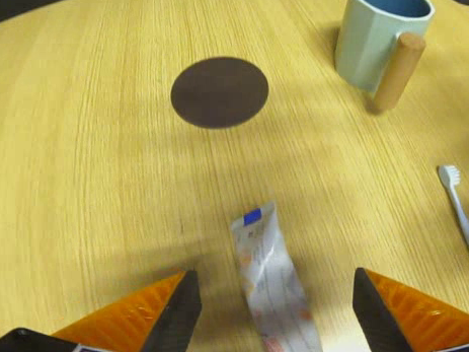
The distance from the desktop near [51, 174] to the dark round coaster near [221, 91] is 17.4 cm.
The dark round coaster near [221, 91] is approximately 8.9 cm in width.
